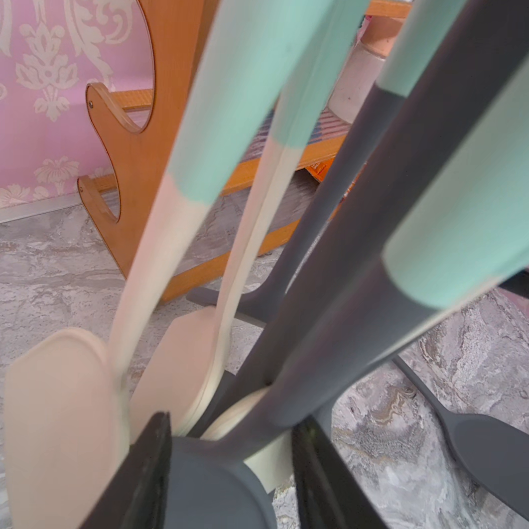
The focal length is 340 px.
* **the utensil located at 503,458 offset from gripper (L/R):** 27.7 cm right.
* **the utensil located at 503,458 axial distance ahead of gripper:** 14.6 cm.
